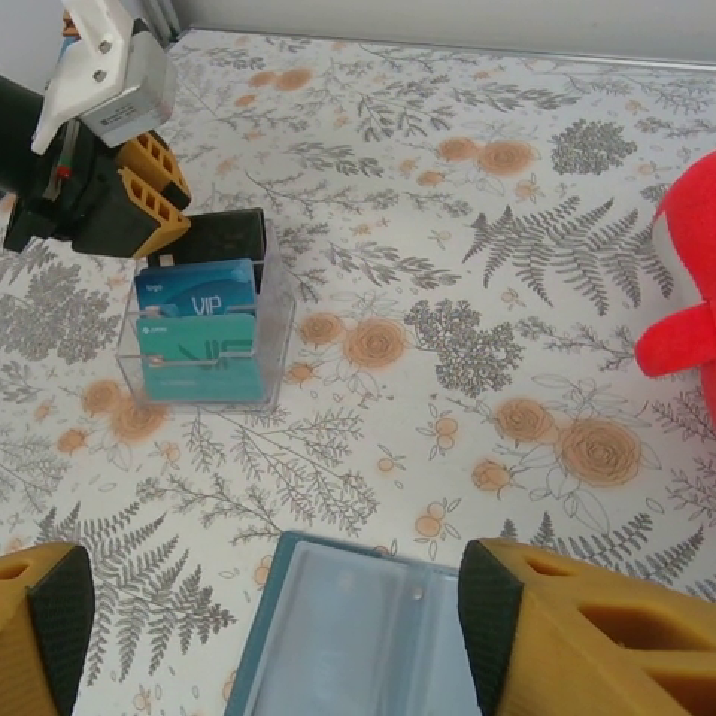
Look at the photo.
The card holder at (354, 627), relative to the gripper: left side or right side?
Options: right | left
right
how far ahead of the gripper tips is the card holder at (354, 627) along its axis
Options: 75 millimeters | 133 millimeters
133 millimeters
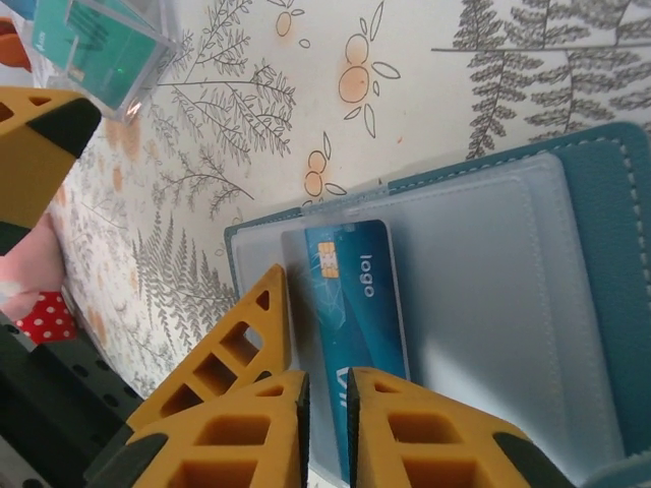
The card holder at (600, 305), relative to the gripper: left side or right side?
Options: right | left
right
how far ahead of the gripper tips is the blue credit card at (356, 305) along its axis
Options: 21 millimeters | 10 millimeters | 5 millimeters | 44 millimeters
21 millimeters
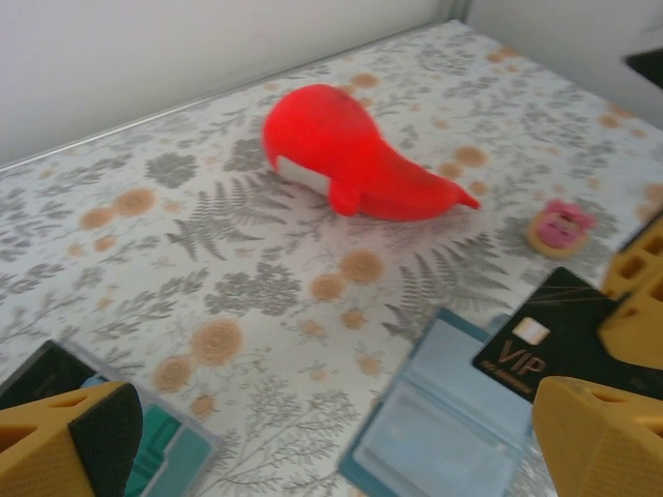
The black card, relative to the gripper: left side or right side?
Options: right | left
right
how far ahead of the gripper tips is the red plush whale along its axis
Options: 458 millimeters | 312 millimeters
312 millimeters
